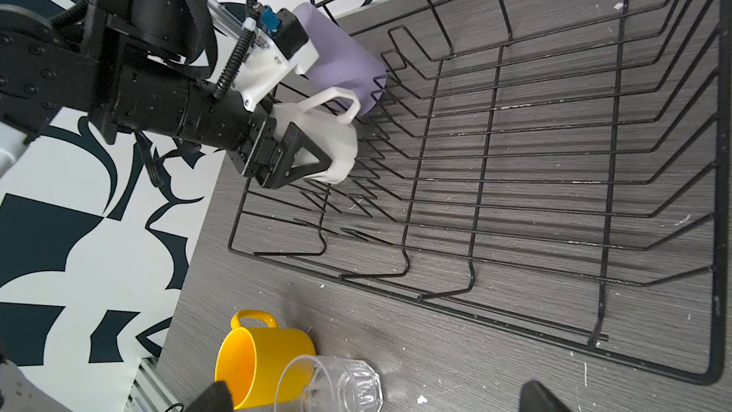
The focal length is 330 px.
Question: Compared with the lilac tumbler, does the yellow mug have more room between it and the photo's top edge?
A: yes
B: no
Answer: A: yes

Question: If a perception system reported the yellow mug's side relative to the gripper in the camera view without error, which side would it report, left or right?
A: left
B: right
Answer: A: left

